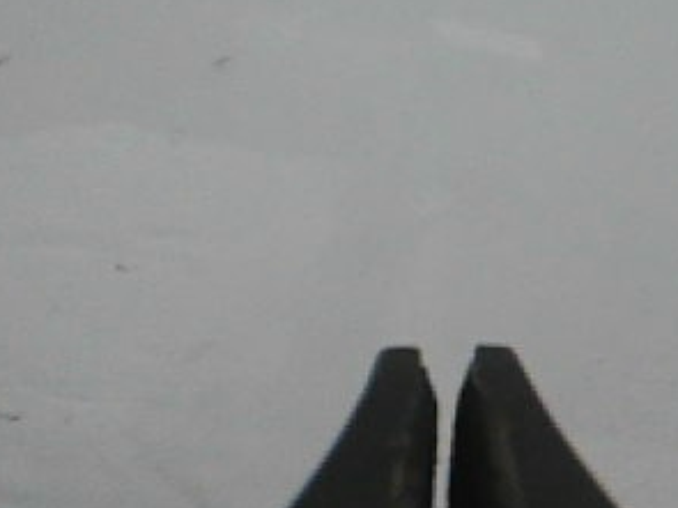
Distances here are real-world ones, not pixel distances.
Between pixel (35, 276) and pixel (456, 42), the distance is 73 mm.
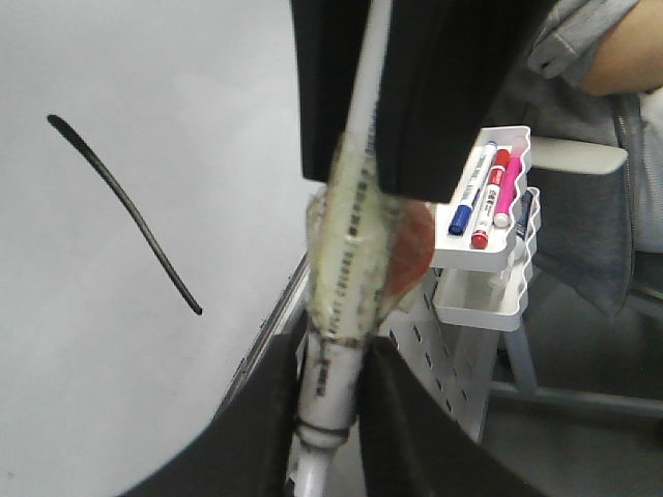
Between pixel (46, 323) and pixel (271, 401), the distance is 125 mm.
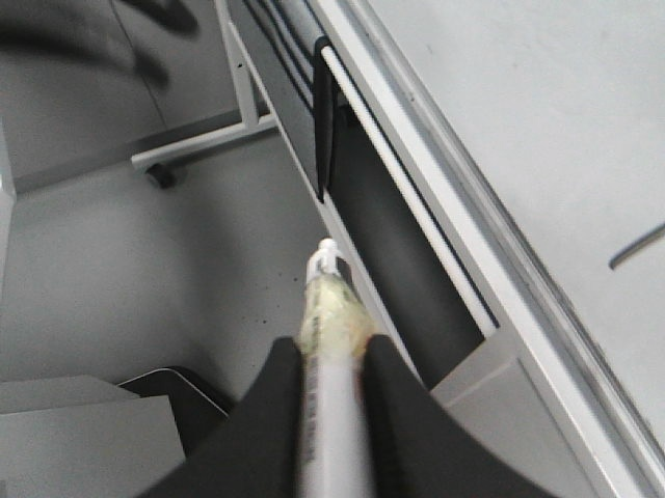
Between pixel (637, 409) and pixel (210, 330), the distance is 970 mm.
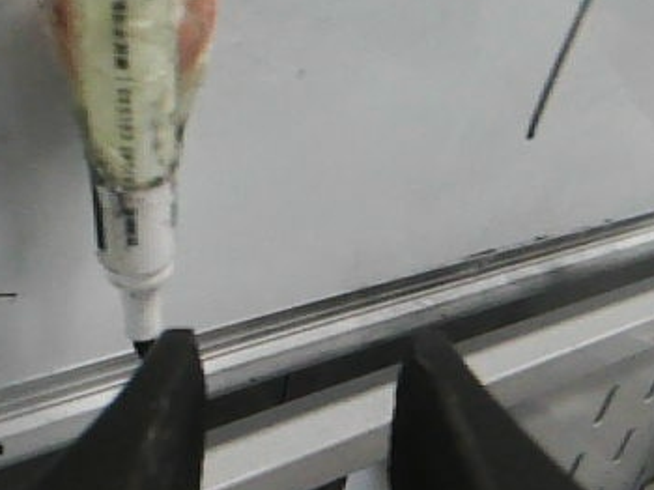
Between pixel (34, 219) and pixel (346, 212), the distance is 82 mm.
